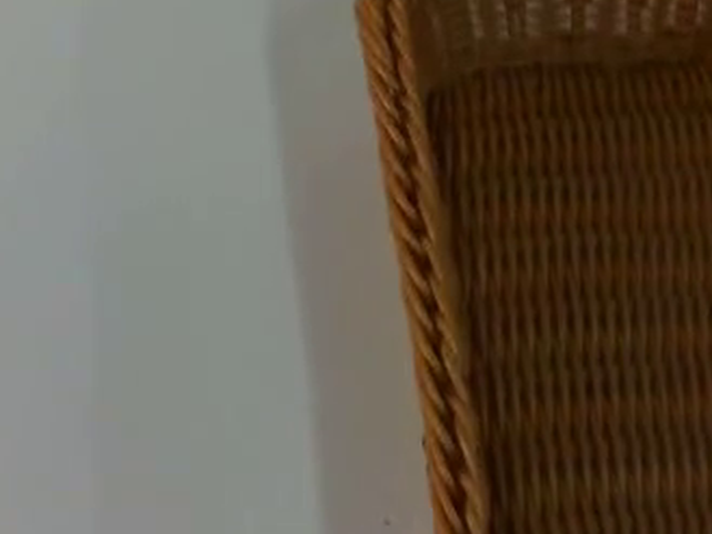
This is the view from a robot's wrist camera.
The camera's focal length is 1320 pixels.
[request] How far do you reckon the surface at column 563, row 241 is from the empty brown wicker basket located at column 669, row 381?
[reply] roughly 6.0 centimeters
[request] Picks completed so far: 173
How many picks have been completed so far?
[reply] So far, 173 picks have been completed.
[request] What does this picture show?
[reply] It shows part of an empty brown wicker basket with a braided rim, resting on a plain pale surface.
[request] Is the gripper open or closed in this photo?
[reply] The gripper can't be seen in this photo, so there's no way to tell.
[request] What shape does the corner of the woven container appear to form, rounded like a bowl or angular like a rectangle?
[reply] It looks angular, like the corner of a rectangle.
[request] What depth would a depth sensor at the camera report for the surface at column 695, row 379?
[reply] roughly 43.6 centimeters
